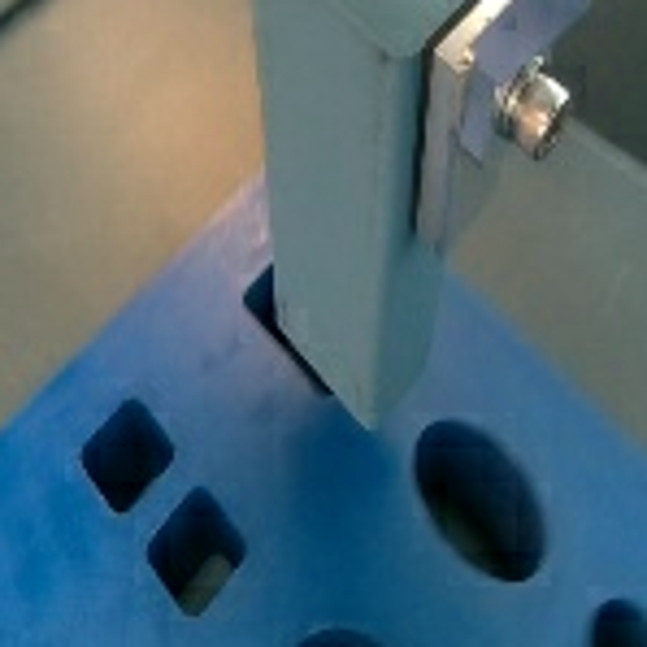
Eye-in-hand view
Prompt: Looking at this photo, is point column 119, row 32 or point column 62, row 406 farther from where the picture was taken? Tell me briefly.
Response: Point column 119, row 32 is further away.

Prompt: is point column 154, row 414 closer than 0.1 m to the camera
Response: no

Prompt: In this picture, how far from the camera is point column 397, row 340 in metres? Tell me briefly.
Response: I'd estimate 0.158 m.

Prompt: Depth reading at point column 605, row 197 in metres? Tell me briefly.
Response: Around 0.321 m.

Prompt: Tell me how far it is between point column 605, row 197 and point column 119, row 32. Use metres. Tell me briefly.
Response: Best guess: 0.258 m.

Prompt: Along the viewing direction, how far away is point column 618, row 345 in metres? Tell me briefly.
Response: About 0.289 m.

